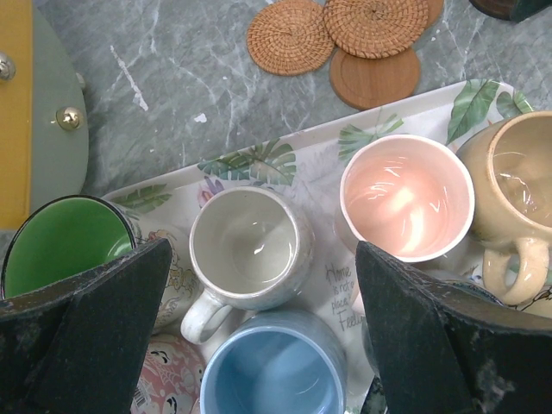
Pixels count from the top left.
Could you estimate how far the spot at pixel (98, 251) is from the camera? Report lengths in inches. 11.7 inches from the camera.
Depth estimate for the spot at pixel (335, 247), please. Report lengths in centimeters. Depth: 30.7 centimeters.
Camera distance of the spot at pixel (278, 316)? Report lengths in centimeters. That's 24.8 centimeters.
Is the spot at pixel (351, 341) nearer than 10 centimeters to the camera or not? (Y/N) N
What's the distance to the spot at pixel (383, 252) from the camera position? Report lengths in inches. The spot at pixel (383, 252) sits about 4.9 inches away.
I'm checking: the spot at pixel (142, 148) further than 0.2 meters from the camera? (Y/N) Y
